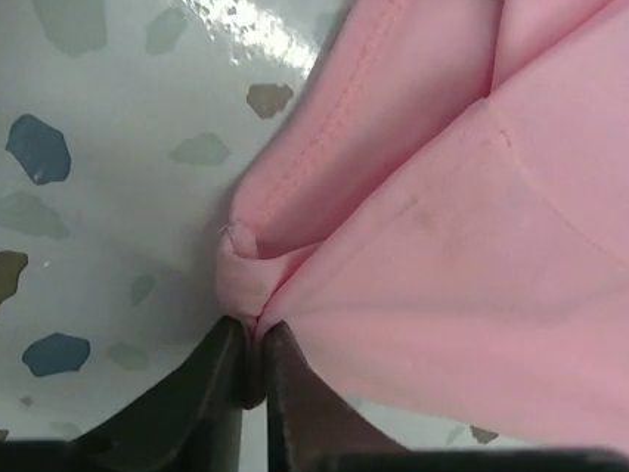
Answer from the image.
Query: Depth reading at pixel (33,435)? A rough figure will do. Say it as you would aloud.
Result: six inches
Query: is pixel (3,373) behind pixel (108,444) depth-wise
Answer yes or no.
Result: yes
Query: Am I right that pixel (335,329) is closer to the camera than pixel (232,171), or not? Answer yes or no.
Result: no
